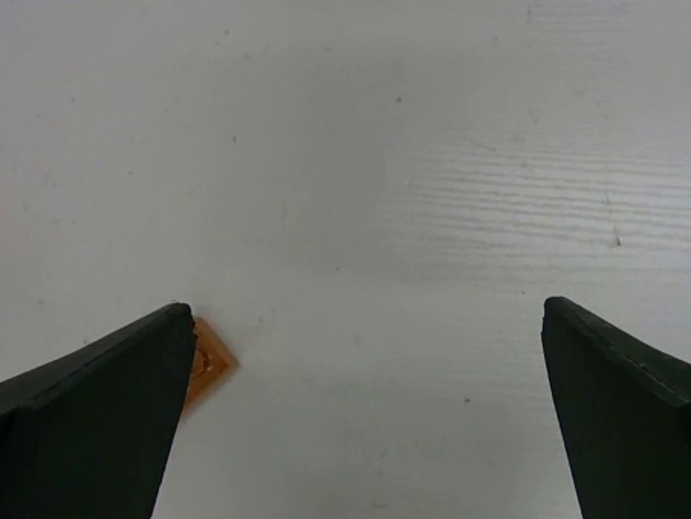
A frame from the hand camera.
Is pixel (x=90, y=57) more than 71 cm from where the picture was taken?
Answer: no
